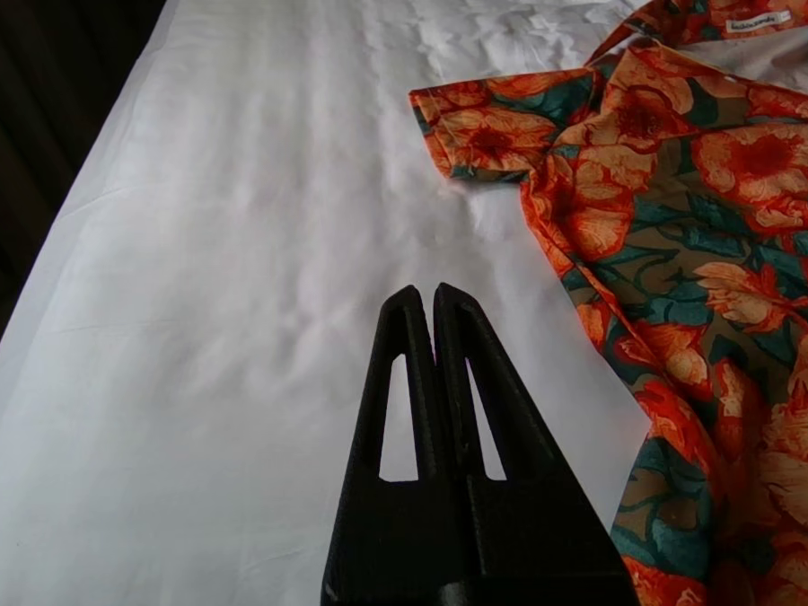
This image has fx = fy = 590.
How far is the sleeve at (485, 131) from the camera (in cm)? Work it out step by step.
True size: about 13.9 cm
Edge pixels: (425, 138), (574, 121)
Size in the image = sqrt((574 - 425)^2 + (138 - 121)^2) = 150 px
Depth = focal length * true size / size in the image = 590 * 13.9 / 150 = 54.7 cm
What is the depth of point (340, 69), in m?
0.621
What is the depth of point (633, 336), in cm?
32.2
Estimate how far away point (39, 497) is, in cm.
27.2
